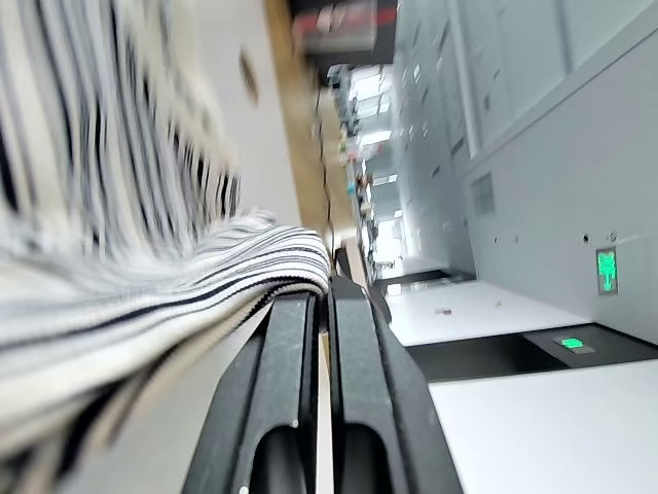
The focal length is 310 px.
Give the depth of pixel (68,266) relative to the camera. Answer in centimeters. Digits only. 11.4
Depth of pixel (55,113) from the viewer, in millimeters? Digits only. 116
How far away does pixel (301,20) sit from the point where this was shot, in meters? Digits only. 0.675
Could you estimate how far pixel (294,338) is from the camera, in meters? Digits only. 0.069
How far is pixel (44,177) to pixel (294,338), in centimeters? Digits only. 11.3
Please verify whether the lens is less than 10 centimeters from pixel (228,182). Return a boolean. false
